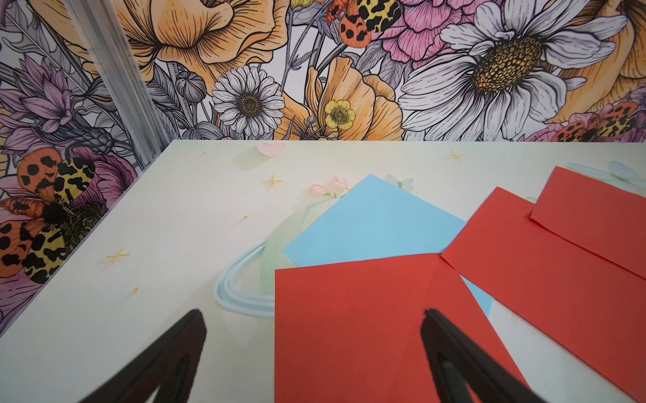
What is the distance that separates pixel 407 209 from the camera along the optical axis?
11.85 inches

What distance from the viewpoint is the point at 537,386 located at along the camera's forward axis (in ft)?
0.55

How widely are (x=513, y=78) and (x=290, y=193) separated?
44.0 cm

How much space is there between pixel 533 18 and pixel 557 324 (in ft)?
1.34

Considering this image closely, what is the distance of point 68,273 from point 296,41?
1.287 ft

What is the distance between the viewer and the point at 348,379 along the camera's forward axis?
16.6 centimetres

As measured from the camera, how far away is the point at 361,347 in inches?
7.14

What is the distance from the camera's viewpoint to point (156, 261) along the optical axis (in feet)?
0.77

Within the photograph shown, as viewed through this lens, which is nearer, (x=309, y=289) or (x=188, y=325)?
(x=188, y=325)

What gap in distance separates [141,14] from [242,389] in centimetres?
46.3

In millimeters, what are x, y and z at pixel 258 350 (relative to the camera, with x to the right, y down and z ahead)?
(-45, 114, 178)

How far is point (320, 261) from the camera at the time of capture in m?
0.24

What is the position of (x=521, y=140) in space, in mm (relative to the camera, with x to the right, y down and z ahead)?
(434, -109, 478)

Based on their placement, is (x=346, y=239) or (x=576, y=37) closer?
(x=346, y=239)

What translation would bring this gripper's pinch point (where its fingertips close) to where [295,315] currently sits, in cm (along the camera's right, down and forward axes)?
(-1.8, 4.8, 10.2)

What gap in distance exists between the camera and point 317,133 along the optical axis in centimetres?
45.1

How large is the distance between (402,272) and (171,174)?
34.0cm

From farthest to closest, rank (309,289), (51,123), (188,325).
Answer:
(51,123) > (309,289) > (188,325)

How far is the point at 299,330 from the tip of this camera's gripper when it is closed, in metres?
0.11

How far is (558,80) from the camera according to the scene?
40.5cm

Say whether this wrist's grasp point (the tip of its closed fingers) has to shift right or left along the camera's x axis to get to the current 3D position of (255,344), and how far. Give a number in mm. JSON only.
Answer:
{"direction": "left", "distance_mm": 48}

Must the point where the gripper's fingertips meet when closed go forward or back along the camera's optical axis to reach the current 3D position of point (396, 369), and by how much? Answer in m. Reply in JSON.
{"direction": "forward", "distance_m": 0.076}

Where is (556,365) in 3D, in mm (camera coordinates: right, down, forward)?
(188, 125, 177)

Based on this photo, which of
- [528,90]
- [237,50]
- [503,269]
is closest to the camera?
[503,269]

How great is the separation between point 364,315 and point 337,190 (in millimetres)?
165

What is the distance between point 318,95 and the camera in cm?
40.8

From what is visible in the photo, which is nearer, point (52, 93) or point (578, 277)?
point (578, 277)
